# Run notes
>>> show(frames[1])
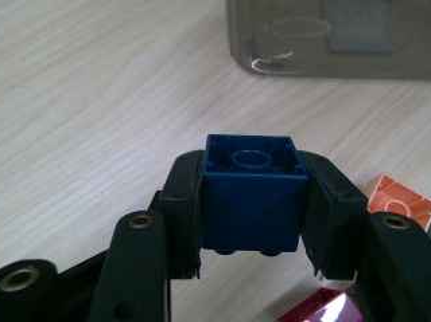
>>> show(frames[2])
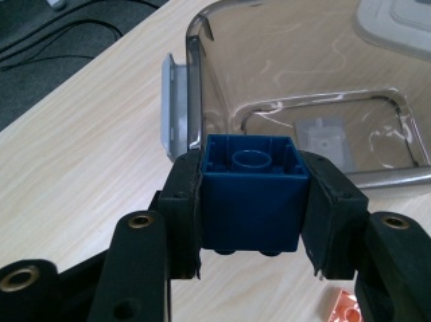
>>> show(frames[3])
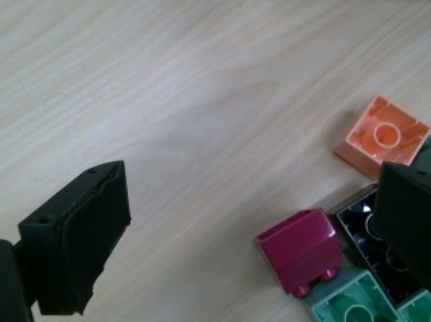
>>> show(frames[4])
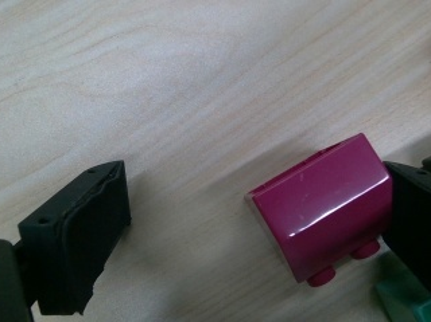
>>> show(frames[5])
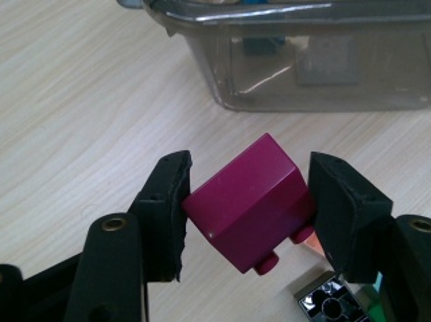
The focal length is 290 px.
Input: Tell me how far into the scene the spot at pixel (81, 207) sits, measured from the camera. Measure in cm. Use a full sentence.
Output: The camera is separated from the spot at pixel (81, 207) by 23.5 cm.
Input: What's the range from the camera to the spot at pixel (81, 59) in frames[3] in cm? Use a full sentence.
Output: Judging by eye, the spot at pixel (81, 59) in frames[3] is 18.1 cm from the camera.
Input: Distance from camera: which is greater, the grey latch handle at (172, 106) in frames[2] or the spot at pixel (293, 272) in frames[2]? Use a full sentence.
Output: Of the grey latch handle at (172, 106) in frames[2] and the spot at pixel (293, 272) in frames[2], the more distant from the viewpoint is the spot at pixel (293, 272) in frames[2].
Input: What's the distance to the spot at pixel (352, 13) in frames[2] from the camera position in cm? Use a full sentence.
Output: Relative to the camera, the spot at pixel (352, 13) in frames[2] sits at a depth of 37.1 cm.
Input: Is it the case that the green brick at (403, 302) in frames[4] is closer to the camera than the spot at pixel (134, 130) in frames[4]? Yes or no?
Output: Yes.
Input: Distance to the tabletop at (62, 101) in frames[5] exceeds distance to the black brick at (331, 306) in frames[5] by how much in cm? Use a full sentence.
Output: How much farther the tabletop at (62, 101) in frames[5] is than the black brick at (331, 306) in frames[5] from the camera: 8.0 cm.
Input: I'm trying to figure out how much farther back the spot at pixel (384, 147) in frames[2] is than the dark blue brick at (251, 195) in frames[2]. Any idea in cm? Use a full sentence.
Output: Behind the dark blue brick at (251, 195) in frames[2], at a greater camera distance, sits the spot at pixel (384, 147) in frames[2], by 20.7 cm.
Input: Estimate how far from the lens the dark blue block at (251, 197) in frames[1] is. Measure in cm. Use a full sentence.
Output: The distance from the camera to the dark blue block at (251, 197) in frames[1] comes out to 9.1 cm.
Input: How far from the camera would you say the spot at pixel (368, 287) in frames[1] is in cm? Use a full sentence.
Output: The spot at pixel (368, 287) in frames[1] sits 6.8 cm from the camera.
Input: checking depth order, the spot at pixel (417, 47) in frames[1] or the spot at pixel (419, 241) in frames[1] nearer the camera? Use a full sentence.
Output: Of the spot at pixel (417, 47) in frames[1] and the spot at pixel (419, 241) in frames[1], the shallower in depth is the spot at pixel (419, 241) in frames[1].
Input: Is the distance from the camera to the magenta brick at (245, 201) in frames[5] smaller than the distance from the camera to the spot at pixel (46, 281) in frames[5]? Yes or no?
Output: No.
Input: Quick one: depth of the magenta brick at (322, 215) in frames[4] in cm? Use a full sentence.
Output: The depth of the magenta brick at (322, 215) in frames[4] is 7.7 cm.
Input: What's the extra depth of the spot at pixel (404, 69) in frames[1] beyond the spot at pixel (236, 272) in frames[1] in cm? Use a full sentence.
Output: The difference in camera distance, the spot at pixel (404, 69) in frames[1] minus the spot at pixel (236, 272) in frames[1], is 4.3 cm.
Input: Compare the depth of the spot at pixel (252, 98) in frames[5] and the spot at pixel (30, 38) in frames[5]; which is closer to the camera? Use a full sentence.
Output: Of the spot at pixel (252, 98) in frames[5] and the spot at pixel (30, 38) in frames[5], nearest the camera position is the spot at pixel (252, 98) in frames[5].
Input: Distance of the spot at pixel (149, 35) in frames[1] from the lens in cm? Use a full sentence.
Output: The spot at pixel (149, 35) in frames[1] sits 22.6 cm from the camera.
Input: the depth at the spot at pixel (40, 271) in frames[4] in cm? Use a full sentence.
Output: The spot at pixel (40, 271) in frames[4] has a depth from the camera of 6.2 cm.
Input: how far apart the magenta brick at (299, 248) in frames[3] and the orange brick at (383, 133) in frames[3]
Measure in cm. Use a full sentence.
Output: The magenta brick at (299, 248) in frames[3] and the orange brick at (383, 133) in frames[3] are 7.3 cm apart.
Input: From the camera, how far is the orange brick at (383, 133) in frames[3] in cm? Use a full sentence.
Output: The distance from the camera to the orange brick at (383, 133) in frames[3] is 14.4 cm.
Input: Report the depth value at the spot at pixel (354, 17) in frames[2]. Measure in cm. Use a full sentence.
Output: The picture puts the spot at pixel (354, 17) in frames[2] at a depth of 36.5 cm.
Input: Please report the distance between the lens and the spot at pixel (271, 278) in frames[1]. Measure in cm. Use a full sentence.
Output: The spot at pixel (271, 278) in frames[1] appears at a camera distance of 16.0 cm.
